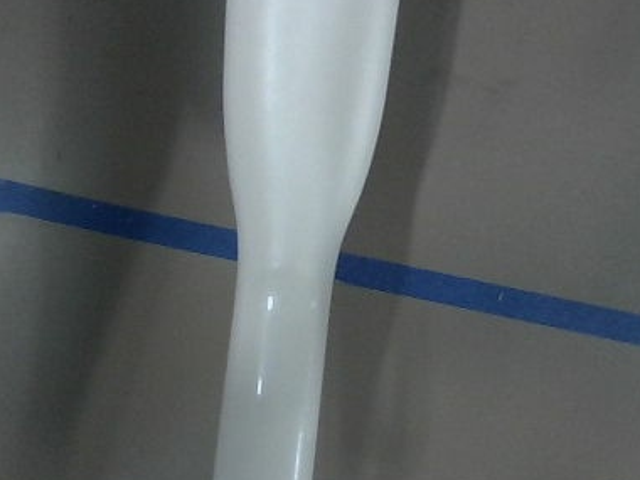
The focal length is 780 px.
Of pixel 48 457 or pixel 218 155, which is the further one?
pixel 48 457

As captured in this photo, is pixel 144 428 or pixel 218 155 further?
pixel 144 428

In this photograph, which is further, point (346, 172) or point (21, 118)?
point (21, 118)

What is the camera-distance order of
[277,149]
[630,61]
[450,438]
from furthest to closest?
[450,438]
[630,61]
[277,149]

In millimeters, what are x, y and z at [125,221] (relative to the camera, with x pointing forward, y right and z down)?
(240, -60, -6)

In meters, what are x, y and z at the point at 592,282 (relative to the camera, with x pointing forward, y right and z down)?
(0.244, 0.085, 0.013)

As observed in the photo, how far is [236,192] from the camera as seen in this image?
179mm

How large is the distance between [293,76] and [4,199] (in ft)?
0.387

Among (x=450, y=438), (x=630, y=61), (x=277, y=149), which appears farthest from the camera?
(x=450, y=438)

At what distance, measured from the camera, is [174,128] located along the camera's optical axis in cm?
23.1

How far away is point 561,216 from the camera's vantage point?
0.782 feet

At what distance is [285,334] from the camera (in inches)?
7.04

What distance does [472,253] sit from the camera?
0.794ft

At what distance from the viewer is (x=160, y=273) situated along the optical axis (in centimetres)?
24.4

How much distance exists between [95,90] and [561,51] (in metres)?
0.137

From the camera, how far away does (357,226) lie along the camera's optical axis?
240 mm

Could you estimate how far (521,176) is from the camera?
0.235 meters

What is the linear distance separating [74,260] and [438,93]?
123mm

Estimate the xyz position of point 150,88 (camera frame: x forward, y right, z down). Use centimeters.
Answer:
(22.8, -5.0, -4.5)

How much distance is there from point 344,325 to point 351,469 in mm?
51

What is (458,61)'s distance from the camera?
0.226 m

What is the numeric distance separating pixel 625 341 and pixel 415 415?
0.234 feet

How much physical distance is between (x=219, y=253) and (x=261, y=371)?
2.78 inches
